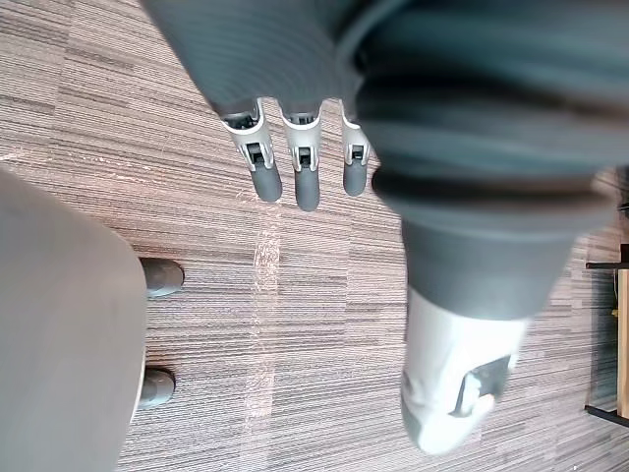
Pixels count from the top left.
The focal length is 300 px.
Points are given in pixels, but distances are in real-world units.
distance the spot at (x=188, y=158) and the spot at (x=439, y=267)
Approx. 56.5 centimetres

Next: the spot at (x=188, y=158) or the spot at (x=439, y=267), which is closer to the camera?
The spot at (x=439, y=267)

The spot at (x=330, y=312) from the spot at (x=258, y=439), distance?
Approx. 28.3 centimetres

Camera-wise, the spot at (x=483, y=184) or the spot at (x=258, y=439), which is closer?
The spot at (x=483, y=184)

